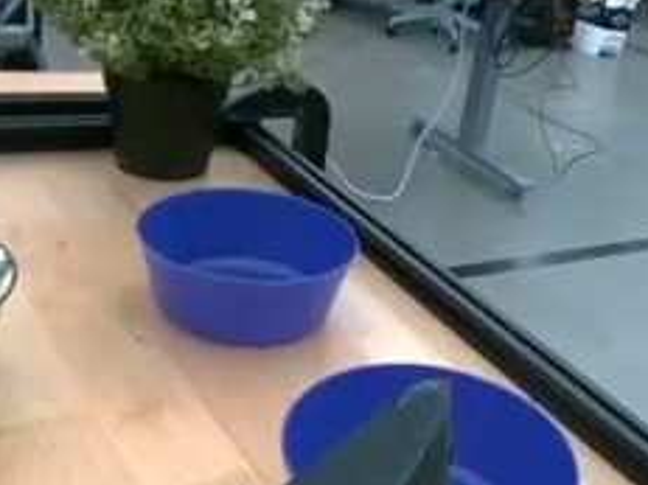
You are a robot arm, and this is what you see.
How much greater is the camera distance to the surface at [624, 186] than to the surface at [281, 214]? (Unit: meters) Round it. 2.8m.
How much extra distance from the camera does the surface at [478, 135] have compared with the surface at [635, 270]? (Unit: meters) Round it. 0.7m.
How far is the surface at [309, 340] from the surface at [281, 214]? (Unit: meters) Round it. 0.1m.
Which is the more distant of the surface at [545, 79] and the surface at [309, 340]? The surface at [545, 79].
